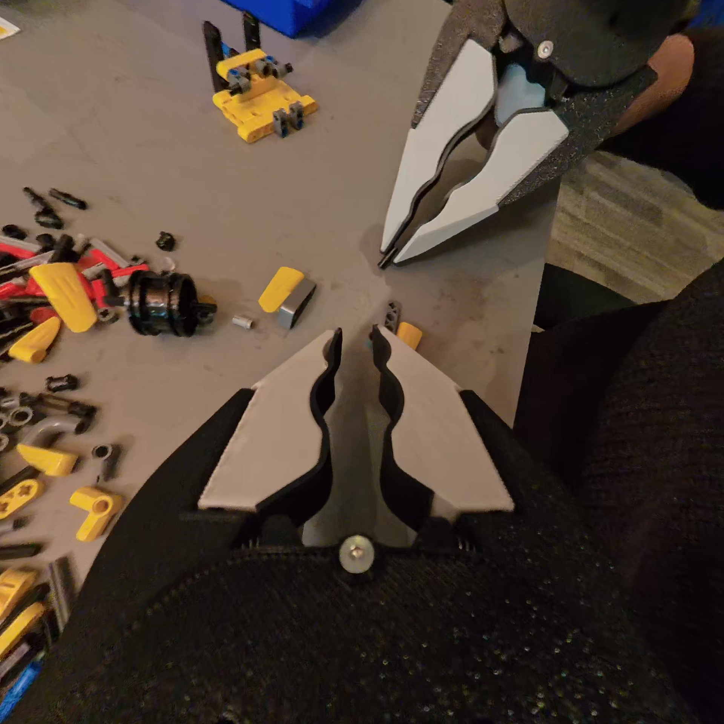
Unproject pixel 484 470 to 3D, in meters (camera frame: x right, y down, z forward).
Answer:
(0.029, 0.025, 0.071)

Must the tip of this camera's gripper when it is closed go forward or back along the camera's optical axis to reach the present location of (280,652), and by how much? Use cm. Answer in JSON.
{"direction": "back", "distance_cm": 11.1}

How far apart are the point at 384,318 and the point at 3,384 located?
18.0 centimetres

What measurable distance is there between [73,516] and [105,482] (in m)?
0.016

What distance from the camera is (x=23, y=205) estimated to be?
0.159 meters

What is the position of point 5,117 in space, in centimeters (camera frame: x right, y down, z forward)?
(-20.4, -14.0, 17.4)

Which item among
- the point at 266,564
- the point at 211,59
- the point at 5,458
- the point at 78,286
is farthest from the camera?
the point at 211,59

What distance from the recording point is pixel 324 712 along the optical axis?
0.122 feet

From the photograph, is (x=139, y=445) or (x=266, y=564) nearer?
(x=266, y=564)

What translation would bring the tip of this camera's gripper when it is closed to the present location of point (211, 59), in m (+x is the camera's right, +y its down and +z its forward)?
(-0.098, -0.182, 0.044)

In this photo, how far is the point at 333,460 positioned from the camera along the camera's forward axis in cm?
15.2

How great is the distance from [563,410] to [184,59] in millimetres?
358

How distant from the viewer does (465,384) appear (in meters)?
0.184

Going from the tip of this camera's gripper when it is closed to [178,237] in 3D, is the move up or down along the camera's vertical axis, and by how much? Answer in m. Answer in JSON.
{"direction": "up", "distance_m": 0.057}

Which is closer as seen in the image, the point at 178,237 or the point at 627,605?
the point at 627,605

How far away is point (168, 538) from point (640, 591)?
0.173m

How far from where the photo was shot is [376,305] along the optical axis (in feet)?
0.621

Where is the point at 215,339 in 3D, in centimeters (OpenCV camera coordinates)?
(-7.6, -1.2, 15.9)

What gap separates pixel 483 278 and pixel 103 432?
23.6cm

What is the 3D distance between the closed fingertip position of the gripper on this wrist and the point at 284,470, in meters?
0.093

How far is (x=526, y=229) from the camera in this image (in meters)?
0.250

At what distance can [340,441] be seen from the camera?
0.510ft

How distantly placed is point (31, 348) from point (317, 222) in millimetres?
159

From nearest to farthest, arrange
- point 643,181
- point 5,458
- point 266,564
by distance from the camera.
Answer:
point 266,564 < point 5,458 < point 643,181

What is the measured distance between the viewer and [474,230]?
0.766ft

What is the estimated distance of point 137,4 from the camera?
0.762 feet
